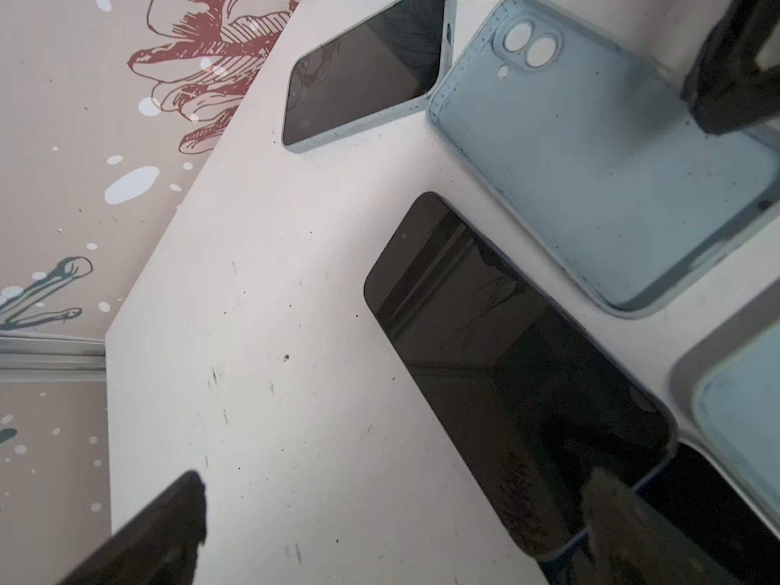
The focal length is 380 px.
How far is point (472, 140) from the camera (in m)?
0.202
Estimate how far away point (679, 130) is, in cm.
14.5
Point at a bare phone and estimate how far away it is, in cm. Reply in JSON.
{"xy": [516, 373], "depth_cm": 16.1}
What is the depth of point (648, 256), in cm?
14.4
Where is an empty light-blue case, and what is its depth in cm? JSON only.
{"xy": [617, 154], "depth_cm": 15.7}
